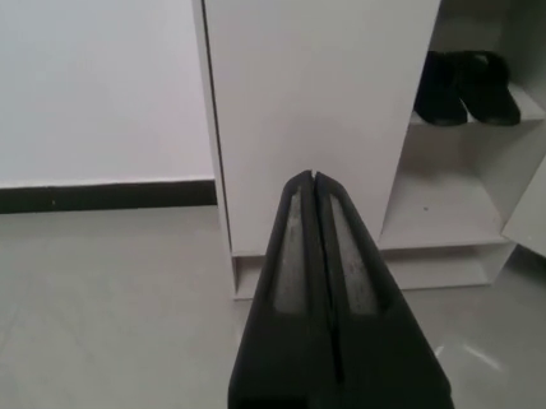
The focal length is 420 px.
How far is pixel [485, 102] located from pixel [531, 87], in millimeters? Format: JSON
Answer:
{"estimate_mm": 92}
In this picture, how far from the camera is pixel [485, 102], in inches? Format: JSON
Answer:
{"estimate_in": 22.0}
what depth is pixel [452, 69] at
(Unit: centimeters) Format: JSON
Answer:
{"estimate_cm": 60.7}
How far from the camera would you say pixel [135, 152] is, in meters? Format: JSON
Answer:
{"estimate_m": 0.778}
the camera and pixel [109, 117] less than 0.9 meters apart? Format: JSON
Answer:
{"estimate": true}
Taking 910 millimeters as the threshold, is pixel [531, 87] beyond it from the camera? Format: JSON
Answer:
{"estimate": false}
